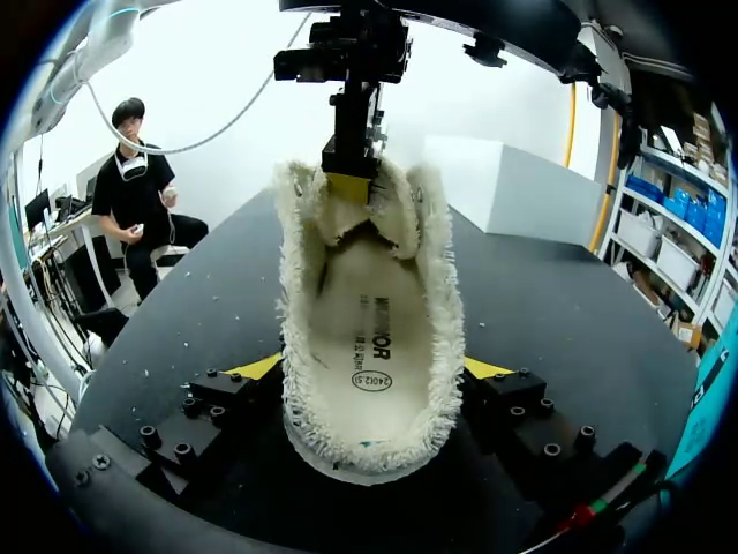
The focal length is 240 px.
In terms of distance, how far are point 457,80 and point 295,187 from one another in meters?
1.612

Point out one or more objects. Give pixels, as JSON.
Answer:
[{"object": "fleecy tongue", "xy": [396, 218]}]

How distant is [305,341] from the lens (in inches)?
3.53

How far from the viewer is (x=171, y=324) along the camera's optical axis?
0.137 meters

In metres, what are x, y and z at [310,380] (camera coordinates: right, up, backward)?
(-0.022, -0.039, -0.082)

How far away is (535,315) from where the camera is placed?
0.576ft

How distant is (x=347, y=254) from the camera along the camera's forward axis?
158 mm

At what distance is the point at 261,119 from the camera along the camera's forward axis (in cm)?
116.1

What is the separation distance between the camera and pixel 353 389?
0.097 meters

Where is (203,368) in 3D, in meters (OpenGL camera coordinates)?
(-0.099, -0.056, -0.112)

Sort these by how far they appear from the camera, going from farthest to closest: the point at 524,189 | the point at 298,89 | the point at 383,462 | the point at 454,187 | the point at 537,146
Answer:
the point at 537,146
the point at 298,89
the point at 454,187
the point at 524,189
the point at 383,462

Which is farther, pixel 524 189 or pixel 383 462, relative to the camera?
pixel 524 189

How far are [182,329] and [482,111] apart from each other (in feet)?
5.700

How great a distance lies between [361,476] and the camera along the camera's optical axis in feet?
0.205

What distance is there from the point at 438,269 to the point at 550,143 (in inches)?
79.91

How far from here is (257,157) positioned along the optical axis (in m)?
1.293

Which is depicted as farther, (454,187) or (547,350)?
(454,187)

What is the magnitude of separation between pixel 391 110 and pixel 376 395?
4.935ft
